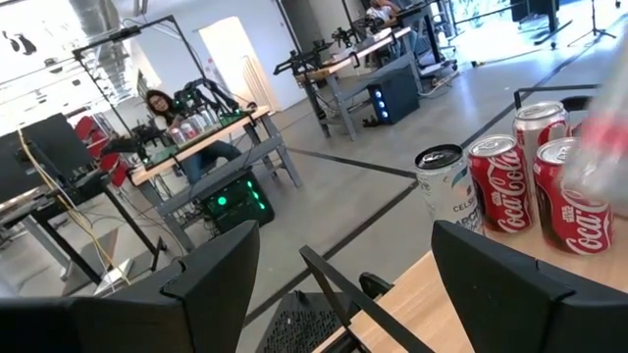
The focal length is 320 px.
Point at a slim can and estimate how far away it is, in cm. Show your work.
Location: (445, 182)
Edge pixels: (425, 199), (472, 186)
Size in the image = √((472 - 425)² + (199 - 186)²) = 49 px
Actual size ≈ 5.3 cm
Distance from the camera = focal length × actual size / size in the image = 320 × 5.3 / 49 = 34.6 cm
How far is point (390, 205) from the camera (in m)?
2.15
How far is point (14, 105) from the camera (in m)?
3.36
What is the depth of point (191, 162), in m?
2.25
